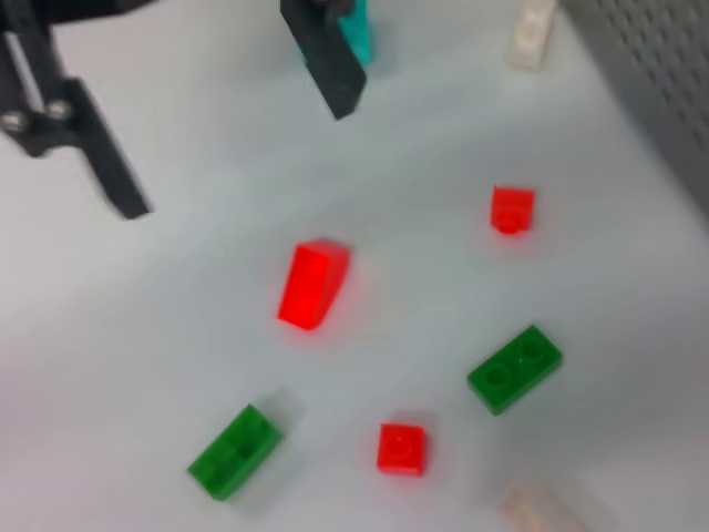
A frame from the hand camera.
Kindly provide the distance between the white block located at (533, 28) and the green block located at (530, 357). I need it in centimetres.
15.0 cm
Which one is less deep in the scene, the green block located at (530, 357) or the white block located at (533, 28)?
the green block
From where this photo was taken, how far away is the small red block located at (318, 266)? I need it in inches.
10.2 in
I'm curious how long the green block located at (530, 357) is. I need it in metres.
0.032 m
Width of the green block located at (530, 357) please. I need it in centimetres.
1.7 cm
